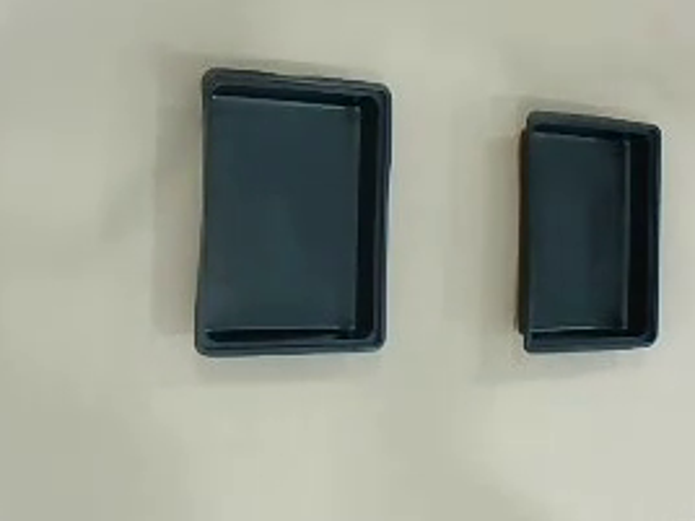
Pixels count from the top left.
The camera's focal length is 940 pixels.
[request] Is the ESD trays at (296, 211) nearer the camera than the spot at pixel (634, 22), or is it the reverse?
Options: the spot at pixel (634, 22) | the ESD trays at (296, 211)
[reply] the ESD trays at (296, 211)
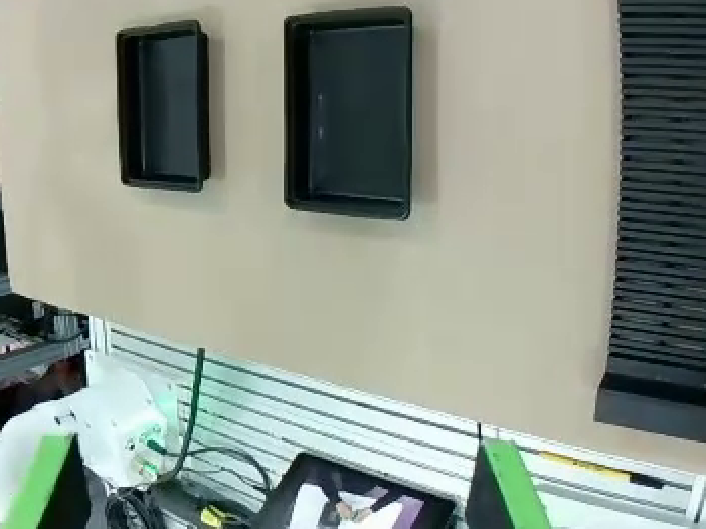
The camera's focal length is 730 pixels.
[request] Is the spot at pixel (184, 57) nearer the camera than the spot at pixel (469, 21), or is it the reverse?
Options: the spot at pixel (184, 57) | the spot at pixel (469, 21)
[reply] the spot at pixel (469, 21)
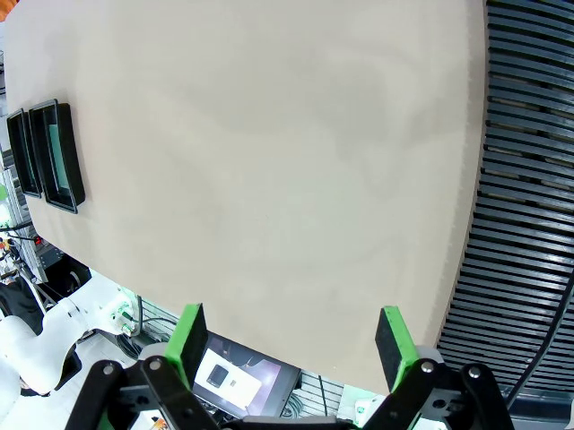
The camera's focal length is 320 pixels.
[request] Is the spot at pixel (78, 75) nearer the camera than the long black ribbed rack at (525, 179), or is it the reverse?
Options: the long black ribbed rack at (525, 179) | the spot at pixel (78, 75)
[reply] the long black ribbed rack at (525, 179)
